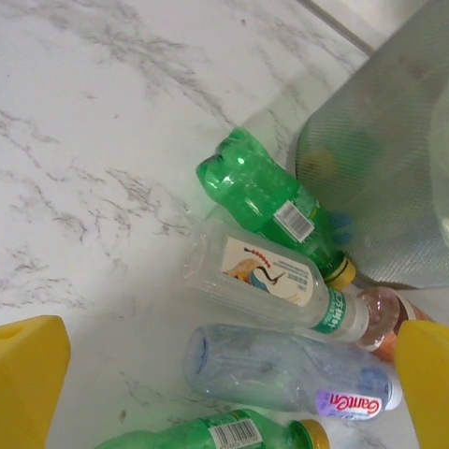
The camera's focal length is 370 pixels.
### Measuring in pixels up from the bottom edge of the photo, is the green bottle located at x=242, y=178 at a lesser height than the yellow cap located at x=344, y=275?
no

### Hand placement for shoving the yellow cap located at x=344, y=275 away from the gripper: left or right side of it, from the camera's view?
left

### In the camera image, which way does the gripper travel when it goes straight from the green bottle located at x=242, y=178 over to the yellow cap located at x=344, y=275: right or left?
right

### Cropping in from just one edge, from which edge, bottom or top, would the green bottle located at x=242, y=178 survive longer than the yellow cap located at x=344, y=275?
bottom

